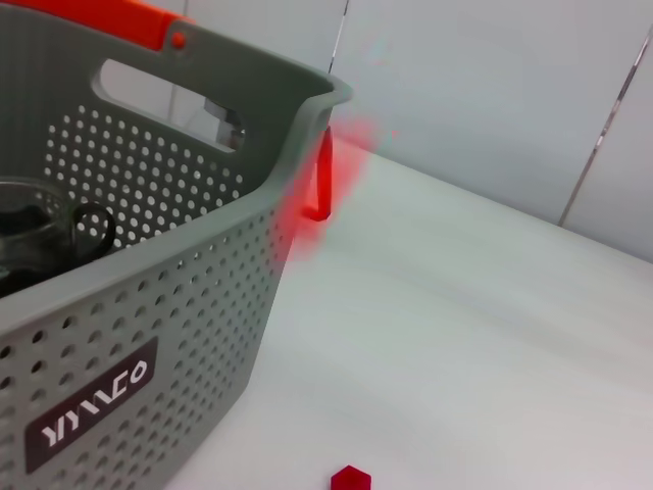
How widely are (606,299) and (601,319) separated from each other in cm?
5.5

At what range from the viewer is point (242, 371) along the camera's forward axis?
34.6 cm

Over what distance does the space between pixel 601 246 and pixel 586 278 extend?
13.7 cm

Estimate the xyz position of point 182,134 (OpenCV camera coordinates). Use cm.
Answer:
(-8.5, -7.1, 38.4)

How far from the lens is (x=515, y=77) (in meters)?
0.83

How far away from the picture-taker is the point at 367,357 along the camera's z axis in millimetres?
451

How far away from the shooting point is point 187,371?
0.864 ft

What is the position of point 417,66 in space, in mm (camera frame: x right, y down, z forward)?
(137, -256, 874)

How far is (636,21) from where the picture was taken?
75.4 cm

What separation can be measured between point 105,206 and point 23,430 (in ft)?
0.85

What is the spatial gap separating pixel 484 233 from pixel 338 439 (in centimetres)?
43.8

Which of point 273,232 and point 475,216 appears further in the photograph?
point 475,216

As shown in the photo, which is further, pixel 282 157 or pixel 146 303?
pixel 282 157

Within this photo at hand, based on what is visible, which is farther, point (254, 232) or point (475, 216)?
point (475, 216)

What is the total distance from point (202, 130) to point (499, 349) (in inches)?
12.90

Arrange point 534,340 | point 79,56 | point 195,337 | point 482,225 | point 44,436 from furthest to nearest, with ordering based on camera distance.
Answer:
point 482,225
point 534,340
point 79,56
point 195,337
point 44,436

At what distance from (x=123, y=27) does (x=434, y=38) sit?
57.2 centimetres

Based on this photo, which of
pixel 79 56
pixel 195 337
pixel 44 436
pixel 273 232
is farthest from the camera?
pixel 79 56

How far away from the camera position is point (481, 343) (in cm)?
51.2

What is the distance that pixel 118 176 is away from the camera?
40.8 centimetres

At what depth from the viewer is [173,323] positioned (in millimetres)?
234

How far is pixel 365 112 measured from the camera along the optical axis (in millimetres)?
926

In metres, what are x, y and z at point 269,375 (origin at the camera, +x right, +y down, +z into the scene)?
(-0.032, 0.082, 0.403)
